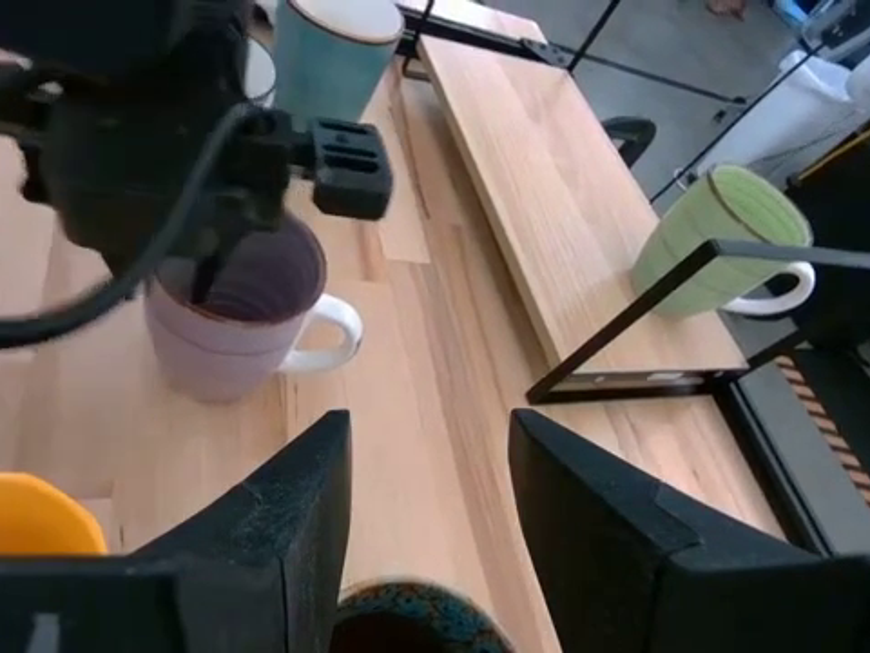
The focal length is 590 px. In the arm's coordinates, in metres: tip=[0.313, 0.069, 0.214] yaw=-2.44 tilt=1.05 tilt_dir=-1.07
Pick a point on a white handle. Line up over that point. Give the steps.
White handle: at (332, 309)
Where the gripper would land: (246, 643)
Gap right in the picture ≈ 0.010 m
Gap up in the picture ≈ 0.142 m
Picture right, in the arm's axes = (cos(yaw), sin(yaw)) = (cos(-2.44), sin(-2.44)) = (-0.764, -0.645)
Picture up, in the arm's axes = (-sin(yaw), cos(yaw)) = (0.645, -0.764)
Move = gap right × picture right + gap up × picture up = 0.010 × (-0.764, -0.645) + 0.142 × (0.645, -0.764) = (0.084, -0.115) m
Target = tip + move = (0.313, 0.069) + (0.084, -0.115) = (0.397, -0.046) m
Length of the move = √(0.084² + (-0.115)²) = 0.142 m
Lined up before moving (within 0.02 m)? 0.142 ≥ 0.02, so no
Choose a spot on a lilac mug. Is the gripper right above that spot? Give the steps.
Lilac mug: at (223, 338)
Where the gripper would land: (246, 643)
Gap right in the picture ≈ -0.040 m
Gap up in the picture ≈ 0.112 m
Picture right, in the arm's axes = (cos(yaw), sin(yaw)) = (cos(-2.44), sin(-2.44)) = (-0.764, -0.645)
Picture up, in the arm's axes = (-sin(yaw), cos(yaw)) = (0.645, -0.764)
Move = gap right × picture right + gap up × picture up = -0.040 × (-0.764, -0.645) + 0.112 × (0.645, -0.764) = (0.103, -0.060) m
Target = tip + move = (0.313, 0.069) + (0.103, -0.060) = (0.416, 0.009) m
Length of the move = √(0.103² + (-0.060)²) = 0.119 m
Lined up (within 0.02 m)? 0.119 ≥ 0.02, so no
